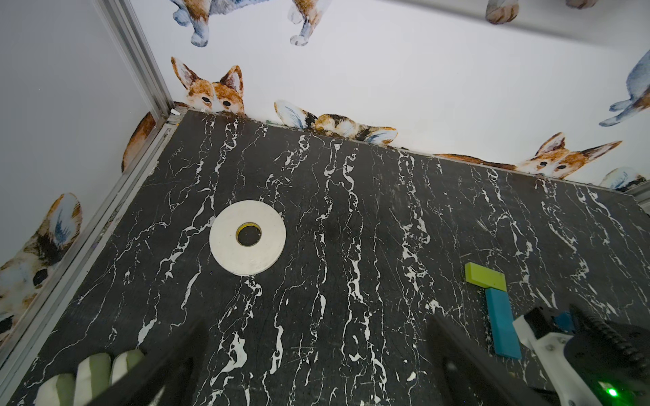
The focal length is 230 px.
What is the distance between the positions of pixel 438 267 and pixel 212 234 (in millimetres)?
385

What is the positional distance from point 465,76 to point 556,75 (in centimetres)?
15.0

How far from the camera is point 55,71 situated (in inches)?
12.54

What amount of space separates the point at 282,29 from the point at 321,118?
180 millimetres

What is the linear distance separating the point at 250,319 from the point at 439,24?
1.685ft

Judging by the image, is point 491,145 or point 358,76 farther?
point 491,145

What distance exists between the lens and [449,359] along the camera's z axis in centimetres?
8.3

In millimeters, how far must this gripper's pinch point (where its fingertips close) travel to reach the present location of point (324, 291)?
270

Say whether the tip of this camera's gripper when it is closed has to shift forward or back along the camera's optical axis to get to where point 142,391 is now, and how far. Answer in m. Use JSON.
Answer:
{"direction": "back", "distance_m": 0.034}

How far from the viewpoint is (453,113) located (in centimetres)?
47.6

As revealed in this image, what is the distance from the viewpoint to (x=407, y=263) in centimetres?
39.2

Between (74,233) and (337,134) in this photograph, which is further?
(337,134)

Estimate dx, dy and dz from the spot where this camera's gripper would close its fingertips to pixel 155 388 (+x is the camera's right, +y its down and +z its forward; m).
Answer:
(-0.048, 0.002, -0.029)

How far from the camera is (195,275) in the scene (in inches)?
13.39

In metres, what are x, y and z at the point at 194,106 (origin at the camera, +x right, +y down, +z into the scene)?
(-0.293, -0.206, 0.541)

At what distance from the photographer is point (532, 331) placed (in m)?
0.27

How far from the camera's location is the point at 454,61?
402 mm

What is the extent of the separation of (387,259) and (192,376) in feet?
1.14

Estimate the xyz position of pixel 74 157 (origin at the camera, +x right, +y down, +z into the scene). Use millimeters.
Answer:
(-390, -61, 363)

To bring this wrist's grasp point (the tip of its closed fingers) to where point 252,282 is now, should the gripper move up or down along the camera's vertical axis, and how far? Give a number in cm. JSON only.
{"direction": "down", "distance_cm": 6.9}

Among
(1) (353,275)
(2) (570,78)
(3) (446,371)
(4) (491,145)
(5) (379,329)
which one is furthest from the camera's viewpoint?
(4) (491,145)

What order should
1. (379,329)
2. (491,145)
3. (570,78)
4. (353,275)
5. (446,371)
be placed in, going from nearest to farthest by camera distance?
(446,371) → (379,329) → (353,275) → (570,78) → (491,145)

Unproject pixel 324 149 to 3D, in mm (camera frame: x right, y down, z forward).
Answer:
(13, -102, 505)

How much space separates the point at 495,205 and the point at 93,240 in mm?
756

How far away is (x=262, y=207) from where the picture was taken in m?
0.40

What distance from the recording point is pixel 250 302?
331 millimetres

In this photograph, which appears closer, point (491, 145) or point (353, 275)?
point (353, 275)
